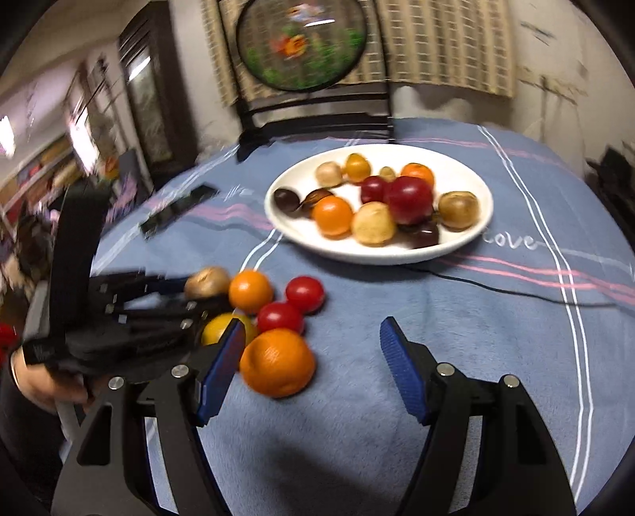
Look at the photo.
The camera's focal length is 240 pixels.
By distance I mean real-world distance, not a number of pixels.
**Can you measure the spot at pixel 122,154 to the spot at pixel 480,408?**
239.5 cm

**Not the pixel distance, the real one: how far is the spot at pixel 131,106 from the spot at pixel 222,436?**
214.0 cm

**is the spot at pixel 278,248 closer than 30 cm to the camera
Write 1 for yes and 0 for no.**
1

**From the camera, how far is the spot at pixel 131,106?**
119.1 cm

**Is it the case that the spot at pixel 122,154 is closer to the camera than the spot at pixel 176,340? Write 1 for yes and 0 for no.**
0

